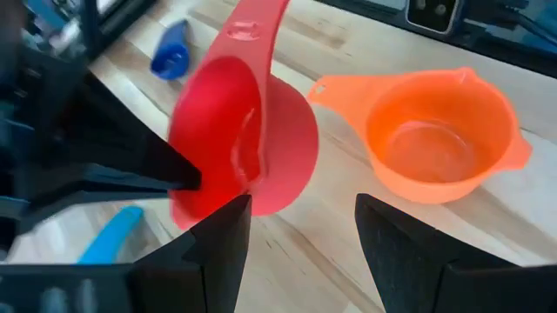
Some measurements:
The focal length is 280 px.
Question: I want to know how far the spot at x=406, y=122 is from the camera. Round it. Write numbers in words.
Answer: twenty-three centimetres

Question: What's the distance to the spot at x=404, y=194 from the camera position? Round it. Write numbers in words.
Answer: twenty centimetres

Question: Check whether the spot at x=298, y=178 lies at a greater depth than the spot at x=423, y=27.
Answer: no

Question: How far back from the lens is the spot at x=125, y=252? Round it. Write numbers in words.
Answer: twenty-eight centimetres

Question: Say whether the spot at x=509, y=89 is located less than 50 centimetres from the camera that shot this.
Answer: yes

